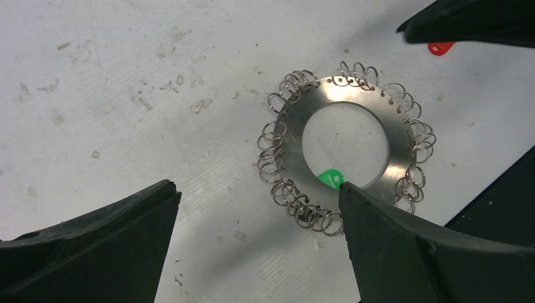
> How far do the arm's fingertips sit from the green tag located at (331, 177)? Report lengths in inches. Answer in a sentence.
The green tag located at (331, 177) sits 4.9 in from the gripper's fingertips.
